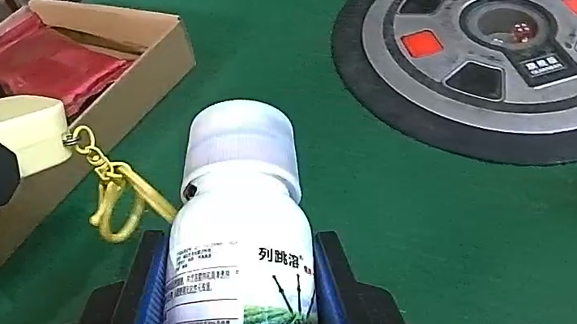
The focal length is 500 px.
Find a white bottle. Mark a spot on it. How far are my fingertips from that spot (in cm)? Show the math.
Where the fingertips would meet: at (239, 252), depth ≈ 12.9 cm
White bottle: at (239, 286), depth ≈ 9.4 cm
Ahead = object depth − fingertip depth = 9.4 − 12.9 = -3.5 cm
Right of the fingertips ≈ 0.0 cm
Down from the fingertips ≈ -0.3 cm
Straight-line distance = √(ahead² + right² + down²) = √((-3.5)² + 0.0² + (-0.3)²) = 3.5 cm
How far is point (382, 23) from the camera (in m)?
0.316
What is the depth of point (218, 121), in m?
0.127
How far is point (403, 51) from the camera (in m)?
0.288
